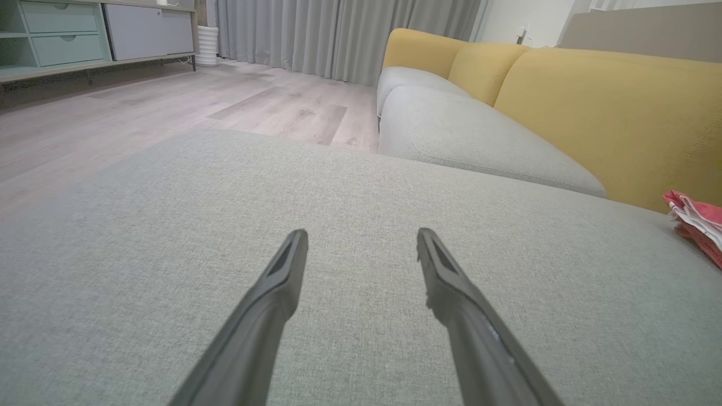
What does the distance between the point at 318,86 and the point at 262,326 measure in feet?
10.264

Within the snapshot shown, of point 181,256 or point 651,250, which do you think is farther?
point 651,250

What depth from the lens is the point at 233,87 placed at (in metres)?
2.246

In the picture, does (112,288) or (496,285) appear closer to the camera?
(112,288)

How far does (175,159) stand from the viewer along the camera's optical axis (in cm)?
36.2

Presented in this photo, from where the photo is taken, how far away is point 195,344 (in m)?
0.174

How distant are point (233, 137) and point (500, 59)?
1.721 metres

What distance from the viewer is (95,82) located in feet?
5.788

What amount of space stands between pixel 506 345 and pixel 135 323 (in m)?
0.218

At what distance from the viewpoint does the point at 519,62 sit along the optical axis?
137.7 centimetres

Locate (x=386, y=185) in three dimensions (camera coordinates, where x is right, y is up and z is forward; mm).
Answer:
(33, 40, 364)

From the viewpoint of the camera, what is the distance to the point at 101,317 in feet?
0.575

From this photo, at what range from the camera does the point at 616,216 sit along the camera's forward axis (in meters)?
0.418

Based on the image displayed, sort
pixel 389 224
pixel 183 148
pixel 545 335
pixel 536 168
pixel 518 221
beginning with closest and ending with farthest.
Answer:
pixel 545 335 < pixel 389 224 < pixel 518 221 < pixel 183 148 < pixel 536 168

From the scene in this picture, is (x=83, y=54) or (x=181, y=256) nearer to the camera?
(x=181, y=256)

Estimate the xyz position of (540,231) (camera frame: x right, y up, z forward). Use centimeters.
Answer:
(21.6, -1.8, 32.9)

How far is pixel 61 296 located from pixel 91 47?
84.79 inches

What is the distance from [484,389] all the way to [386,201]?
27.8cm

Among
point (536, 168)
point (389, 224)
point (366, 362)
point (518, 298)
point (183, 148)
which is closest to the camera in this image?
point (366, 362)

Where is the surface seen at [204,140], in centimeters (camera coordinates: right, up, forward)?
(-24.6, 11.9, 43.1)

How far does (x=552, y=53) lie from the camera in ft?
3.817

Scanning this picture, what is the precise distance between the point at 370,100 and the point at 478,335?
2962mm

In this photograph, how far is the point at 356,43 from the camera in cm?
328.3
